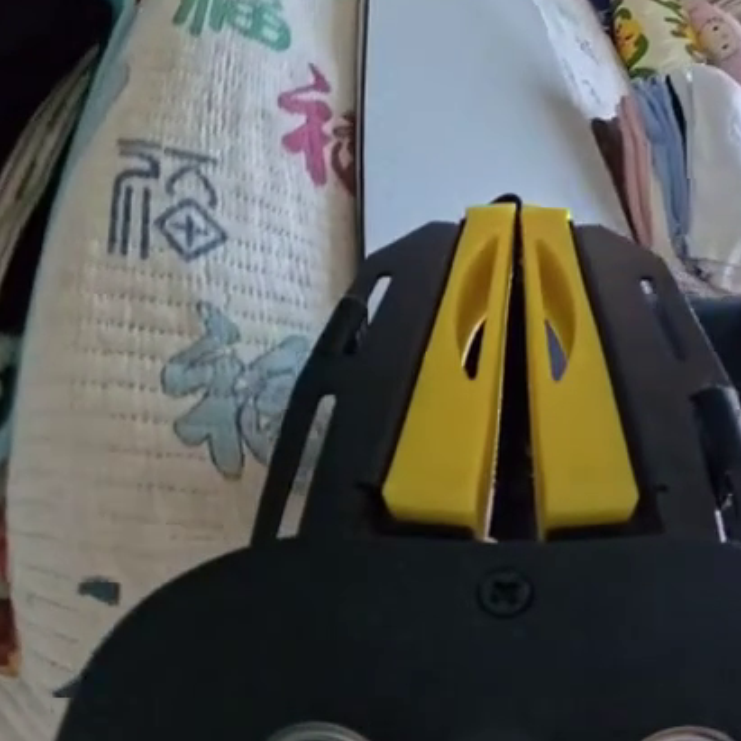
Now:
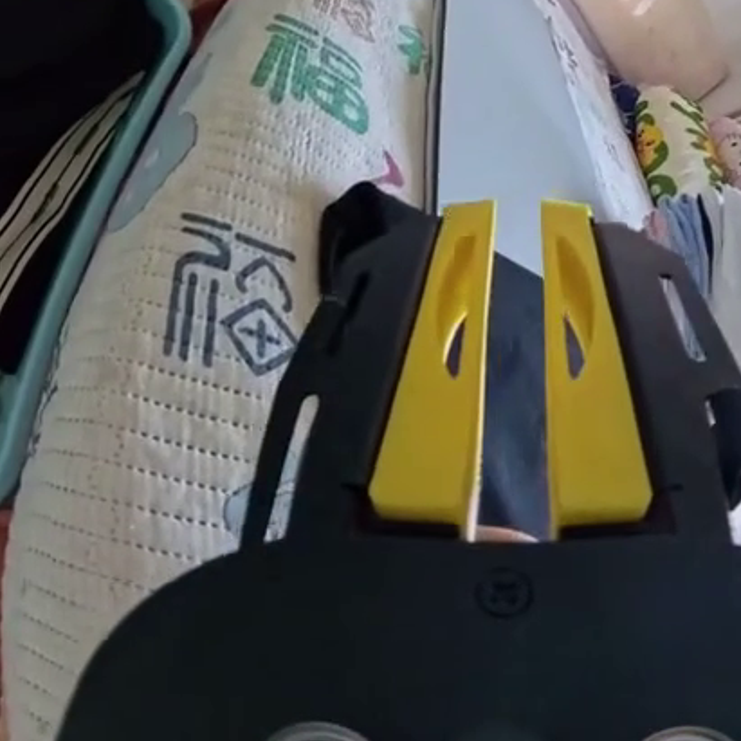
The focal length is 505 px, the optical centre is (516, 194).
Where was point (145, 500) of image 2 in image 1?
[100, 375]
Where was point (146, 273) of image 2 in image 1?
[91, 193]
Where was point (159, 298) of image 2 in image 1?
[102, 210]
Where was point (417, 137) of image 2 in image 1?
[346, 48]
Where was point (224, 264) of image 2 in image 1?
[154, 174]
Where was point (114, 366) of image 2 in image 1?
[70, 273]
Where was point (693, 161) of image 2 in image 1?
[674, 49]
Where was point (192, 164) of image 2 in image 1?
[125, 99]
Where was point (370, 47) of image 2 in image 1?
out of view
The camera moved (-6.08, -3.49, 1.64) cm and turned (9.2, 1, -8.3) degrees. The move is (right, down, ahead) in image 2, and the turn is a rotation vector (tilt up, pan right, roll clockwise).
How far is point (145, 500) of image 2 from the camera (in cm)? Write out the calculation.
Same point in image 1: (100, 375)
Lens distortion: too large to triangulate
Depth ≈ 13.2 cm
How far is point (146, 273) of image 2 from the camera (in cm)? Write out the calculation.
Same point in image 1: (91, 193)
Lens distortion: too large to triangulate
Depth ≈ 19.0 cm
